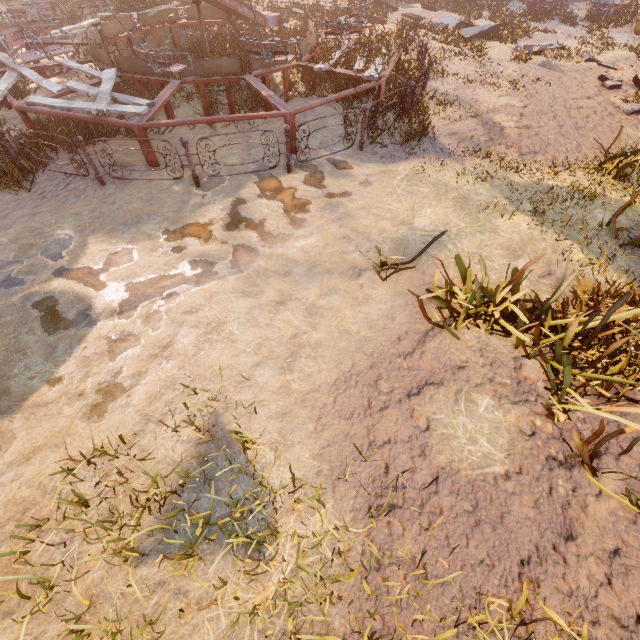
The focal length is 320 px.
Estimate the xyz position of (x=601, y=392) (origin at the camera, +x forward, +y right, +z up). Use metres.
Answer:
(3.83, 3.37, -0.87)

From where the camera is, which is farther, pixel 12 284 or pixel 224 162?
pixel 224 162

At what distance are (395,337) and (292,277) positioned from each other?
74.8 inches

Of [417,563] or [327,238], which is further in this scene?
[327,238]

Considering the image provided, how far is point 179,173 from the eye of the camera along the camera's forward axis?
284 inches

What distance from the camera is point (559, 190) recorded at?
6.29 metres

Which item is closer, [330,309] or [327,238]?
[330,309]

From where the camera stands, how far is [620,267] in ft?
16.9

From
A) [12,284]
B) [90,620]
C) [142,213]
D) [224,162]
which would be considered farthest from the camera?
[224,162]

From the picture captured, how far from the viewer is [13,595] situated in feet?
8.98

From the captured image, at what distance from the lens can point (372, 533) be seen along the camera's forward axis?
2.97 m

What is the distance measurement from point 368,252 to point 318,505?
380 cm

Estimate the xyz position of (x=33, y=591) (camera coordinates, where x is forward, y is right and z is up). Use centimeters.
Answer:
(275, -246, -233)

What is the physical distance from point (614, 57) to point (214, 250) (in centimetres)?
1824

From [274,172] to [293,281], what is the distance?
3.49 meters

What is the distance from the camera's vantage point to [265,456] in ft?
11.3

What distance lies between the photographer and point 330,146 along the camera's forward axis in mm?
7930

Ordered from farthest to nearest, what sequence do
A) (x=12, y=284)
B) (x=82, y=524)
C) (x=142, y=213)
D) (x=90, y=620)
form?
(x=142, y=213) → (x=12, y=284) → (x=82, y=524) → (x=90, y=620)

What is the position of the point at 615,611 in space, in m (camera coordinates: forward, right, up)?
(2.65, 2.44, -2.41)

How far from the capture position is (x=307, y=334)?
442cm

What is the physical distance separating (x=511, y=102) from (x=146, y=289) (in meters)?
10.7

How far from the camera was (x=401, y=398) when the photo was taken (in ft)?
12.4

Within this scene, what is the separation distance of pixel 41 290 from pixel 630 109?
15.3 metres
